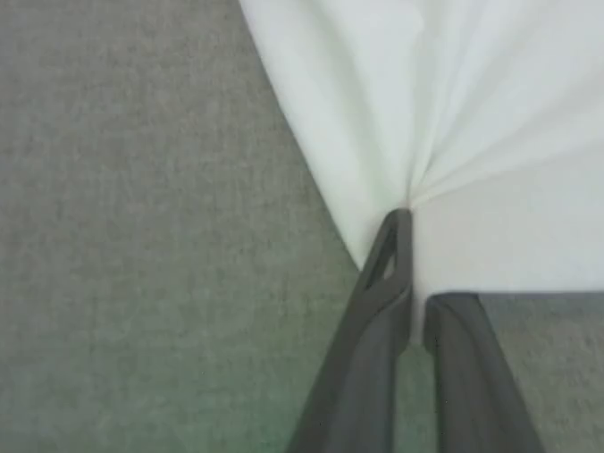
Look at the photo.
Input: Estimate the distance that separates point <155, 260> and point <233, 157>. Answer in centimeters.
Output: 3.5 centimeters.
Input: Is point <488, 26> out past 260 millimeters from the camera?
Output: No.
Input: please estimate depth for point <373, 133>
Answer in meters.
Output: 0.118 meters.
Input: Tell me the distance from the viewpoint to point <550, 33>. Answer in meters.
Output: 0.118 meters.
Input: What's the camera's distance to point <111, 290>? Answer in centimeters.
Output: 13.5 centimeters.
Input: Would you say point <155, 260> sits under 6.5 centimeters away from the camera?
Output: No.
